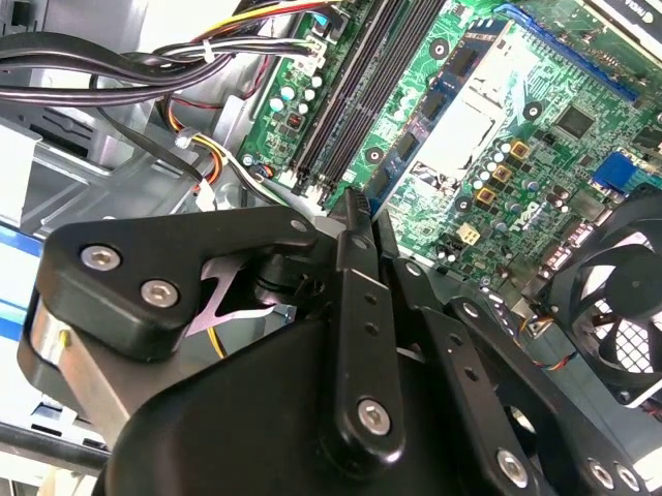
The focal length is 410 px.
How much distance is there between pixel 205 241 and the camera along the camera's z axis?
0.093 meters

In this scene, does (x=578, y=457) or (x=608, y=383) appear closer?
(x=578, y=457)

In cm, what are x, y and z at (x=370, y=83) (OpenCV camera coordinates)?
(2.5, -9.9, 25.0)

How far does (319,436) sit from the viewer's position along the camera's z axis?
66mm

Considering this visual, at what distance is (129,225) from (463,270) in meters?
0.277

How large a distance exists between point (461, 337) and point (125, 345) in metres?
0.073

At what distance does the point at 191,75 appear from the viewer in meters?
0.202

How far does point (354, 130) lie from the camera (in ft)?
0.862

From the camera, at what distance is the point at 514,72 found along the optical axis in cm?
25.2

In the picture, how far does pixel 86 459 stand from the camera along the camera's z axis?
0.183m

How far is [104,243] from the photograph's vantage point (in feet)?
0.255

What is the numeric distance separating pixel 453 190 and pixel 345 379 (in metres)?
0.238

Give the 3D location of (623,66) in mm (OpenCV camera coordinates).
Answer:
(154, -93, 212)

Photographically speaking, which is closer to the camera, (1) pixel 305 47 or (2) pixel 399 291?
(2) pixel 399 291

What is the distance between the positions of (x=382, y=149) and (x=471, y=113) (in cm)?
6.0

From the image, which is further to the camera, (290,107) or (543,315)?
(543,315)

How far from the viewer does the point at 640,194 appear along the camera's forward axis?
0.755 feet

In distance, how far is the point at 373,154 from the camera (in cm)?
27.5

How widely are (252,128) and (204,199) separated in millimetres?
76

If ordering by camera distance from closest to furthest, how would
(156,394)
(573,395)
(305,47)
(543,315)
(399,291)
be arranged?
(156,394) → (399,291) → (305,47) → (573,395) → (543,315)

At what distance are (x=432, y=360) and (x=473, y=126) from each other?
0.211 m

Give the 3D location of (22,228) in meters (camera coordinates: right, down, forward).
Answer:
(-0.104, -0.005, 0.137)

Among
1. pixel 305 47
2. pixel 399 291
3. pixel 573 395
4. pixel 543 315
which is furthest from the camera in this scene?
pixel 543 315
